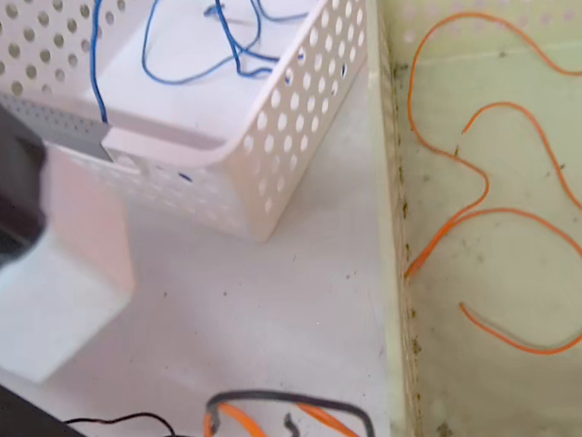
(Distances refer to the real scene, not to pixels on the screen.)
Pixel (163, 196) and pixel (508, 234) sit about 0.198 metres from each other.
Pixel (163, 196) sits 0.311 metres from the camera.
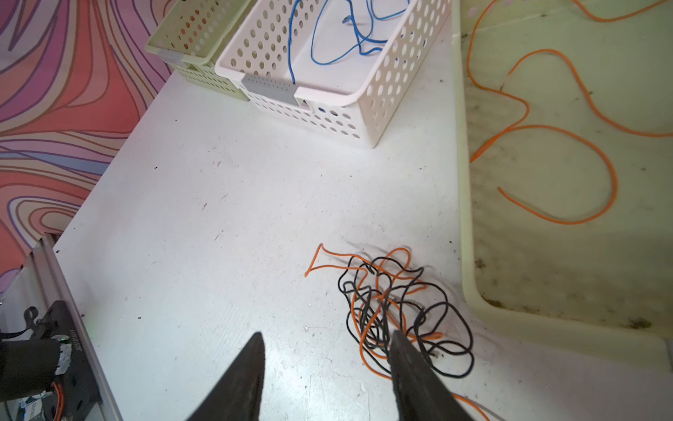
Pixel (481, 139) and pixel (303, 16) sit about 0.301 metres from each other.
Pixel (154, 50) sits 0.379 metres from the camera.
